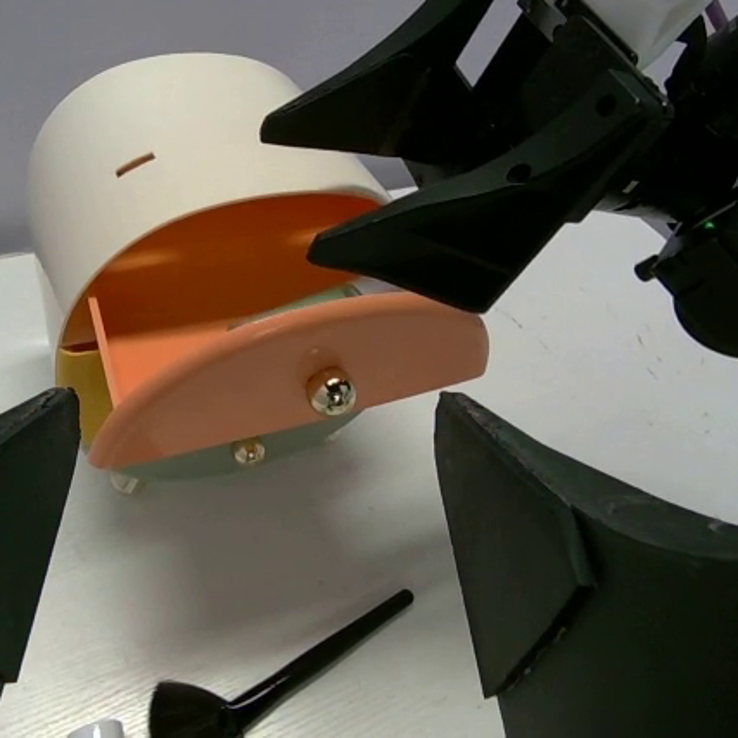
Operator: gripper to the fan-headed black brush: go left or go right?
Robot: left
